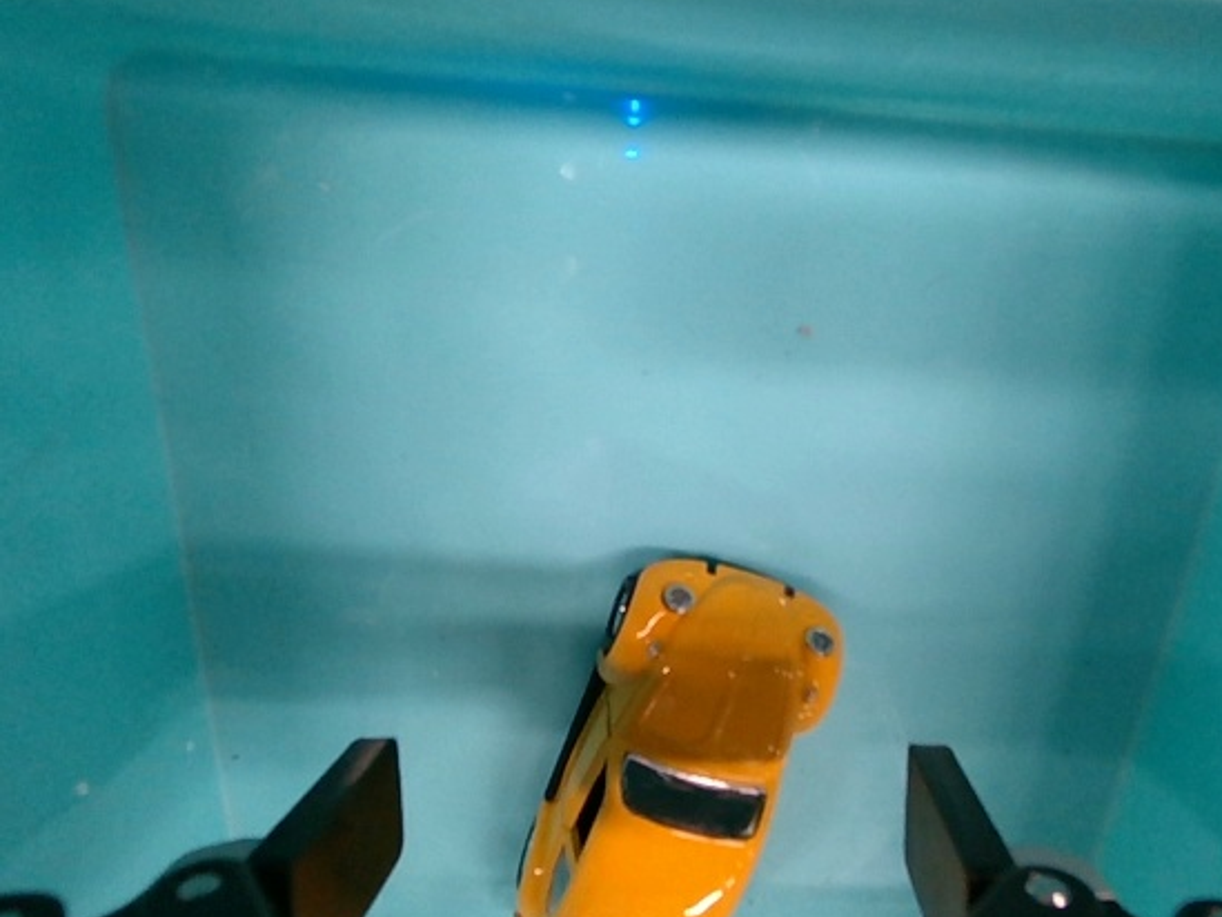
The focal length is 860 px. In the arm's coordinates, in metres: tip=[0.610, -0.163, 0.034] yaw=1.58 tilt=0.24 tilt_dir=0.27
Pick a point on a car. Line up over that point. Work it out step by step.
Car: pixel (680, 793)
Spot straight below the gripper: (661, 759)
Offset right in the image ≈ 0.003 m
Offset up in the image ≈ -0.006 m
Image right, in the arm's axes = (cos(yaw), sin(yaw)) = (cos(1.58), sin(1.58)) = (-0.009, 1.000)
Image up, in the arm's axes = (-sin(yaw), cos(yaw)) = (-1.000, -0.009)
Move = offset right · image right + offset up · image up = 0.003 · (-0.009, 1.000) + (-0.006) · (-1.000, -0.009) = (0.006, 0.003) m
Target = tip + move = (0.610, -0.163) + (0.006, 0.003) = (0.616, -0.160) m
Distance to move = √(0.006² + 0.003²) = 0.007 m
Lined up to begin with (within 0.02 m)? 0.007 < 0.02, so yes
